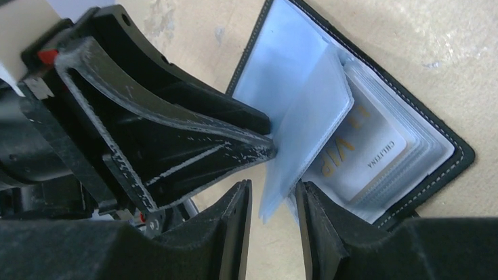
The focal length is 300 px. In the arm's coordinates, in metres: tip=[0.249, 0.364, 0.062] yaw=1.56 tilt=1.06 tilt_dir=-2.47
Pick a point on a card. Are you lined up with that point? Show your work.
Card: pixel (366, 148)
Where the gripper would land, going straight down: (292, 189)
Gap right in the picture ≈ 0.029 m
Gap up in the picture ≈ 0.021 m
Picture right, in the arm's axes = (cos(yaw), sin(yaw)) = (cos(1.56), sin(1.56)) = (0.011, 1.000)
Picture up, in the arm's axes = (-sin(yaw), cos(yaw)) = (-1.000, 0.011)
Move = gap right × picture right + gap up × picture up = 0.029 × (0.011, 1.000) + 0.021 × (-1.000, 0.011) = (-0.021, 0.029) m
Target = tip + move = (0.249, 0.364) + (-0.021, 0.029) = (0.228, 0.393) m
Distance to move = √((-0.021)² + 0.029²) = 0.036 m
Lined up (within 0.02 m)? 0.036 ≥ 0.02, so no
